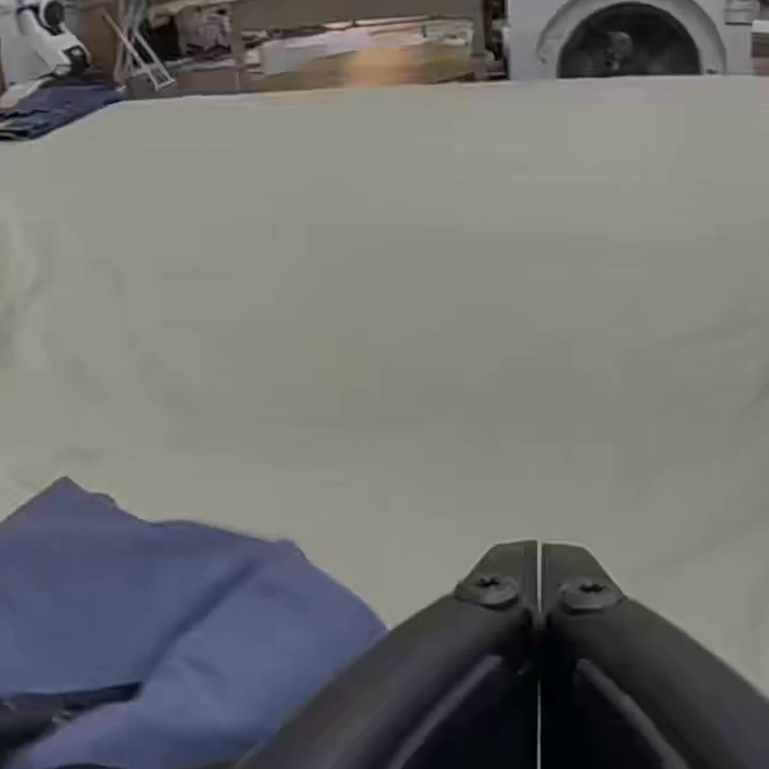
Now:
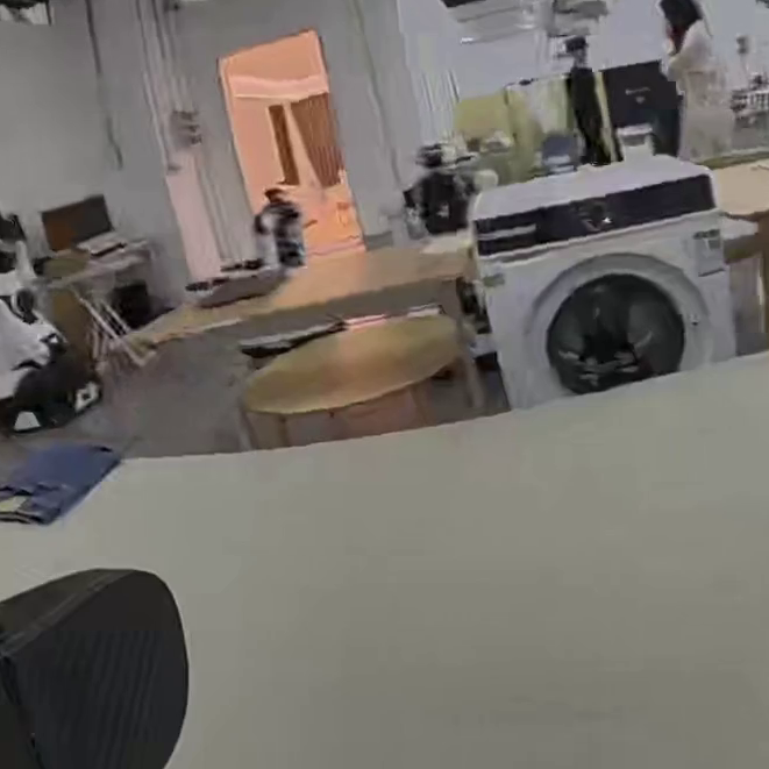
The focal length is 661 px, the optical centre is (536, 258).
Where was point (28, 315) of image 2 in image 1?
[54, 27]
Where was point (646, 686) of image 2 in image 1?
[576, 250]
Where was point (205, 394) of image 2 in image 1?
hidden
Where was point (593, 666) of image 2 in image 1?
[527, 230]
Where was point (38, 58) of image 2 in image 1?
out of view
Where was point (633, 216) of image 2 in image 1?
out of view
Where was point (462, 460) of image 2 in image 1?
[448, 103]
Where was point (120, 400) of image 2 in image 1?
hidden
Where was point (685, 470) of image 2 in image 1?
[666, 130]
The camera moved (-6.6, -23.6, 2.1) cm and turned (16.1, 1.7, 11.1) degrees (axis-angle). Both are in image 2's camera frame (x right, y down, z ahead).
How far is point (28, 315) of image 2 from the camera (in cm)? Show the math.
Match in image 1: (54, 27)
Lens distortion: too large to triangulate
Depth by eye ~ 311.7 cm
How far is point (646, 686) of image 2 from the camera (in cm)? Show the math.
Match in image 1: (576, 250)
Lens distortion: too large to triangulate
Depth by eye ~ 49.2 cm
